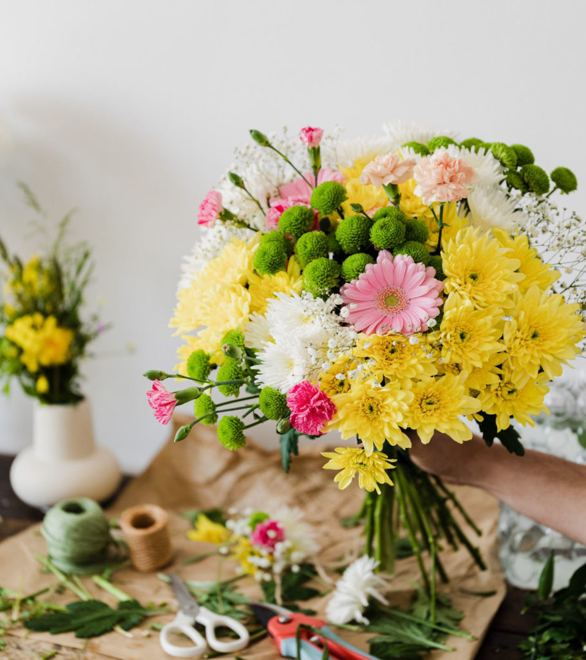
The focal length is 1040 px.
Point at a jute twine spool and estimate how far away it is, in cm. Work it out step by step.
Position in the image: (147, 537)
Edge pixels: (139, 504), (155, 570)
Apparent span = √((155 - 139)² + (570 - 504)²) = 68 px
Actual span ≈ 8.1 cm
Distance = focal length × actual span / apparent span = 1040 × 8.1 / 68 = 123.9 cm
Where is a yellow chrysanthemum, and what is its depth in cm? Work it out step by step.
Position in the image: (542, 332)
Edge pixels: (533, 378), (550, 294)
Apparent span = √((550 - 533)² + (378 - 294)²) = 86 px
Actual span ≈ 7.4 cm
Distance = focal length × actual span / apparent span = 1040 × 7.4 / 86 = 89.5 cm
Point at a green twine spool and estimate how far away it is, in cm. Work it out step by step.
Position in the image: (77, 536)
Edge pixels: (67, 499), (86, 574)
Apparent span = √((86 - 67)² + (574 - 499)²) = 77 px
Actual span ≈ 9.2 cm
Distance = focal length × actual span / apparent span = 1040 × 9.2 / 77 = 124.3 cm
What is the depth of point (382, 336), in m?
0.889
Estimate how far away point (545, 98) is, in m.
1.274
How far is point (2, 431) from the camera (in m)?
1.750
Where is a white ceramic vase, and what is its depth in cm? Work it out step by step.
Position in the image: (64, 459)
Edge pixels: (44, 507), (84, 399)
Apparent span = √((84 - 44)² + (507 - 399)²) = 115 px
Actual span ≈ 16.0 cm
Distance = focal length × actual span / apparent span = 1040 × 16.0 / 115 = 144.7 cm
